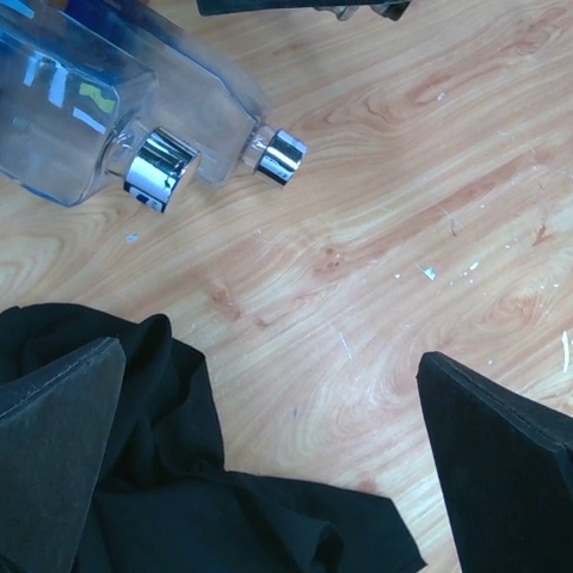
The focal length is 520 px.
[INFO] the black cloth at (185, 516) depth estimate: 27.8 cm
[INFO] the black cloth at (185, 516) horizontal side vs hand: Left
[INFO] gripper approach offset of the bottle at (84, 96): 10.5 cm
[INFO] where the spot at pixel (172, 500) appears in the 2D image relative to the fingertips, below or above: Below
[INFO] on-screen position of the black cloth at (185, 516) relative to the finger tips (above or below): Below
